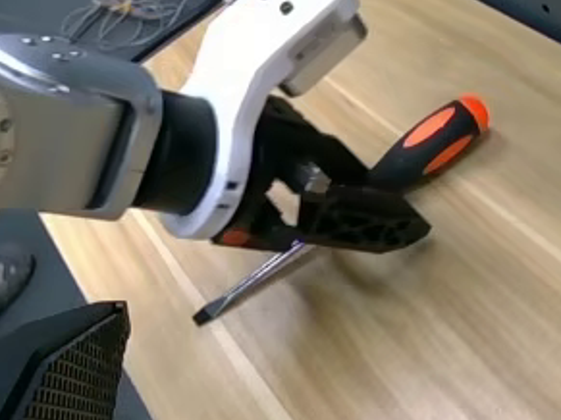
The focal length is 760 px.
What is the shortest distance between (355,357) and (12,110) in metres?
0.19

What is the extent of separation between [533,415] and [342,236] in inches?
4.31

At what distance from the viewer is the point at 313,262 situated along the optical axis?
0.39 meters

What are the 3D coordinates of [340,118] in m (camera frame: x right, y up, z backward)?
(0.035, 0.053, -0.447)

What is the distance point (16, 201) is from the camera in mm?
258

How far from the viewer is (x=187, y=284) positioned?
16.10 inches

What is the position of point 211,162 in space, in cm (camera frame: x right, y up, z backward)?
(-2.6, 1.8, -29.4)

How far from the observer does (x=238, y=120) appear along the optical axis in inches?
11.42

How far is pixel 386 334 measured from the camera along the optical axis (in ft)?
1.14

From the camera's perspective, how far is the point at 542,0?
16.28 inches

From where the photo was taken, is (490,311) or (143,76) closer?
(143,76)

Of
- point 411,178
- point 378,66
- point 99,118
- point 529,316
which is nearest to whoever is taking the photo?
point 99,118

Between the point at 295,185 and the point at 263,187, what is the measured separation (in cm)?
1.4

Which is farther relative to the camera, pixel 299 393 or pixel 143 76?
pixel 299 393

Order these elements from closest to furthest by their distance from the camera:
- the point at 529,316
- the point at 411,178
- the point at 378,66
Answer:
the point at 529,316 < the point at 411,178 < the point at 378,66

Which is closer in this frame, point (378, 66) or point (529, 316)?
point (529, 316)

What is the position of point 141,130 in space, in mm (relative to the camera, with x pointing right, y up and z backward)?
(-49, 28, -275)

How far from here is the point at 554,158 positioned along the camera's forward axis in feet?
1.22

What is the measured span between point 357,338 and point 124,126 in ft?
0.49

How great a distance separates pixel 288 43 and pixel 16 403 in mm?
231

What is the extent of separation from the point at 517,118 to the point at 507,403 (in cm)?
16.0

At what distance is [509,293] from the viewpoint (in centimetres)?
33.6

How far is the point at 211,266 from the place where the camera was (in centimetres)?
41.1
